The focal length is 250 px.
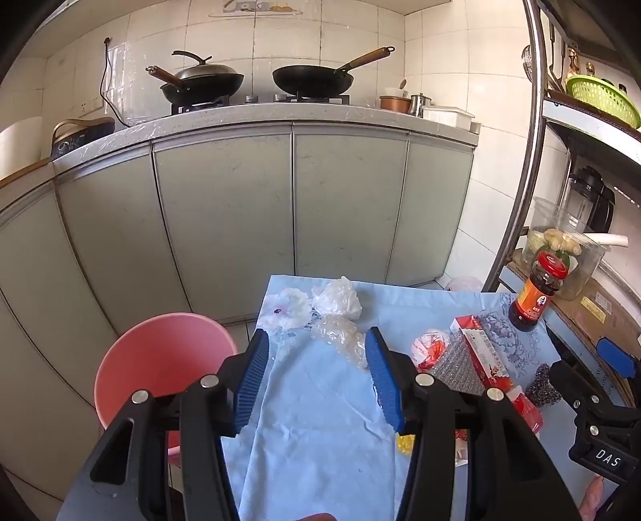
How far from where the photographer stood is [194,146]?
1.757ft

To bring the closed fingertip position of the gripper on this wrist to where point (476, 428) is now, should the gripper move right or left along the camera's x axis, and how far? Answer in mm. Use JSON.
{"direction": "right", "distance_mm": 53}

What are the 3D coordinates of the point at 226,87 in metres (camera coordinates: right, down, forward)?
(-0.325, -0.652, 0.651)

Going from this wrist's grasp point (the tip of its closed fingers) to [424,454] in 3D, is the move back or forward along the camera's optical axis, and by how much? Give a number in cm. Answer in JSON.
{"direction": "back", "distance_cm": 8.5}

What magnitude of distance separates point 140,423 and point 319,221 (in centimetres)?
77.5

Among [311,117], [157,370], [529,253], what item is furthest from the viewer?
[311,117]

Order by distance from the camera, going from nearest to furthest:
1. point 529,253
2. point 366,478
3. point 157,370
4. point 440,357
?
point 366,478 → point 440,357 → point 157,370 → point 529,253

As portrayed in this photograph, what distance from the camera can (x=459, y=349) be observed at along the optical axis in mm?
251

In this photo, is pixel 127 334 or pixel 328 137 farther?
pixel 328 137

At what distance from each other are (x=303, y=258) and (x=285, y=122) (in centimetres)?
45.1

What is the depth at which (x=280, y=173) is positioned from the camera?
2.177 ft

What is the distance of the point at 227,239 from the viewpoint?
28.42 inches

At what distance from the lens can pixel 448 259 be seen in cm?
113.7

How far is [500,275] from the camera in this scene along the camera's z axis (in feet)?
1.53

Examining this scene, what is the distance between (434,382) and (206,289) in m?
0.84

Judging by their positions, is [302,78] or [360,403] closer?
[360,403]

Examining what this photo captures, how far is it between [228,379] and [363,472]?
0.667ft

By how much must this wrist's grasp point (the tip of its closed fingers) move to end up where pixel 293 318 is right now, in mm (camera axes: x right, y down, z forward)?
(-35, 30, 213)

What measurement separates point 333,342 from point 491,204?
94.8 cm

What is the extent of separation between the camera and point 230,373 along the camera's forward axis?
8.1 centimetres

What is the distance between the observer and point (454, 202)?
93.9 cm

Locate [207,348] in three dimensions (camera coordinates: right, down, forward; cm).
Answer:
(-17.6, 12.1, 35.0)

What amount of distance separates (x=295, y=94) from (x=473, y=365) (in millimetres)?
975

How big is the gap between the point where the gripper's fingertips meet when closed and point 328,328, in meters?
0.16

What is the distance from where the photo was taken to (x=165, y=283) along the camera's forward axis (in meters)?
0.72

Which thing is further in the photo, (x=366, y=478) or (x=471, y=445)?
(x=366, y=478)

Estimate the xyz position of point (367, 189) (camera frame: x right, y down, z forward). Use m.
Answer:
(0.160, -0.274, 0.780)
